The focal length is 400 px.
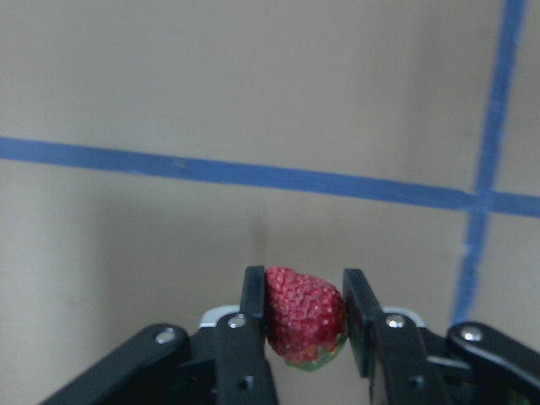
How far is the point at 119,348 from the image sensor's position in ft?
0.336

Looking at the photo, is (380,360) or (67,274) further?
(67,274)

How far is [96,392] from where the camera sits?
3.40 inches

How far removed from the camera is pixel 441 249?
17.7 centimetres

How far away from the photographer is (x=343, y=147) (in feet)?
0.547

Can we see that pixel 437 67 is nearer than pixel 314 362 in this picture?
No

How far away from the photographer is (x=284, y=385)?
18.2 centimetres

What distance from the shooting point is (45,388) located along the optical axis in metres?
0.180

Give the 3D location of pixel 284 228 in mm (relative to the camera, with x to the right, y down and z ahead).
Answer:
(3, 12, 169)

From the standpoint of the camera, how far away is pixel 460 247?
0.585ft

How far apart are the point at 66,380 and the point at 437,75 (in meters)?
0.211

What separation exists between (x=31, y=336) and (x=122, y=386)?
115 mm

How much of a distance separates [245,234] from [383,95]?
82 millimetres

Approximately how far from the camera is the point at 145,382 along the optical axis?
9.5 centimetres

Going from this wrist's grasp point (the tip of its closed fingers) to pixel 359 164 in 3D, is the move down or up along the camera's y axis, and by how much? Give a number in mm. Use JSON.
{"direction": "up", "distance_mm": 54}

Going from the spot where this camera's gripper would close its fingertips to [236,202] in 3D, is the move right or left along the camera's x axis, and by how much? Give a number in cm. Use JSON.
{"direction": "left", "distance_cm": 2.8}

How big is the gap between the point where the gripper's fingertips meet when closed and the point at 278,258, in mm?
21

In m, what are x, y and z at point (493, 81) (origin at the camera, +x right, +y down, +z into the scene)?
(0.091, -0.051, 0.167)

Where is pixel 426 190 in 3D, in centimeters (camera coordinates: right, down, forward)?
(6.5, -0.5, 17.3)

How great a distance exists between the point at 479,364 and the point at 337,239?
0.266 feet

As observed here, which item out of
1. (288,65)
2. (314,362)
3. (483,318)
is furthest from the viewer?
(483,318)

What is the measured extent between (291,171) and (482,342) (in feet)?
0.308

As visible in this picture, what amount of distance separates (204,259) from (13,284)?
84 mm

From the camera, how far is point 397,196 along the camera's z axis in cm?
17.2

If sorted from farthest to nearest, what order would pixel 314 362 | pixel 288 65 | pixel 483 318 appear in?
pixel 483 318, pixel 288 65, pixel 314 362

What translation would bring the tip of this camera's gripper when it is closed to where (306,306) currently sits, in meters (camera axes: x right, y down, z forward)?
(-0.002, -0.004, -0.029)
